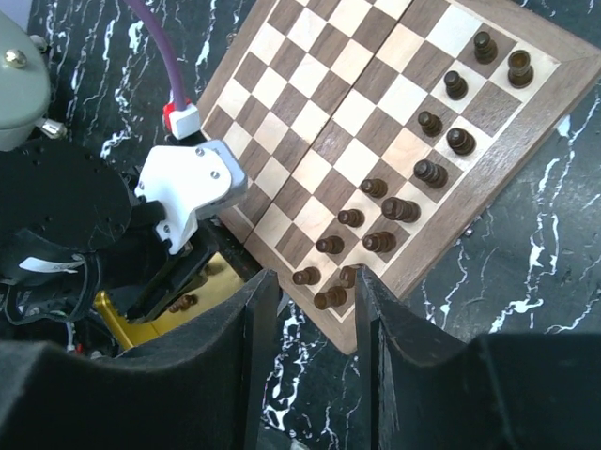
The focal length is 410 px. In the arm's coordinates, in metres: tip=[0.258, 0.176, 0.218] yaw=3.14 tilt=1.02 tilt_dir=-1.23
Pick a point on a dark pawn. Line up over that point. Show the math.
Dark pawn: pixel (429, 172)
Spot straight below the gripper: (439, 263)
Offset right in the picture ~ 0.008 m, ignoring height (the point only appears left of the landing spot because of the viewpoint)
Offset up in the picture ~ 0.060 m
Picture right, in the arm's axes = (cos(yaw), sin(yaw)) = (cos(3.14), sin(3.14)) = (-1.000, 0.002)
Picture up, in the arm's axes = (-sin(yaw), cos(yaw)) = (-0.002, -1.000)
Move = offset right * picture right + offset up * picture up = 0.008 * (-1.000, 0.002) + 0.060 * (-0.002, -1.000) = (-0.008, -0.060) m
Goal = tip + move = (0.258, 0.176) + (-0.008, -0.060) = (0.250, 0.116) m
Length of the move = sqrt((-0.008)**2 + (-0.060)**2) = 0.061 m
Lined up before moving (within 0.02 m)? 0.061 >= 0.02, so no
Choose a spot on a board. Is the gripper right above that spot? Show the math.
Board: pixel (327, 80)
Spot straight below the gripper: (439, 263)
Offset right in the picture ~ -0.088 m
Offset up in the picture ~ 0.157 m
Picture right, in the arm's axes = (cos(yaw), sin(yaw)) = (cos(3.14), sin(3.14)) = (-1.000, 0.002)
Picture up, in the arm's axes = (-sin(yaw), cos(yaw)) = (-0.002, -1.000)
Move = offset right * picture right + offset up * picture up = -0.088 * (-1.000, 0.002) + 0.157 * (-0.002, -1.000) = (0.088, -0.157) m
Goal = tip + move = (0.258, 0.176) + (0.088, -0.157) = (0.346, 0.019) m
Length of the move = sqrt(0.088**2 + (-0.157)**2) = 0.180 m
Lined up (within 0.02 m)? 0.180 >= 0.02, so no
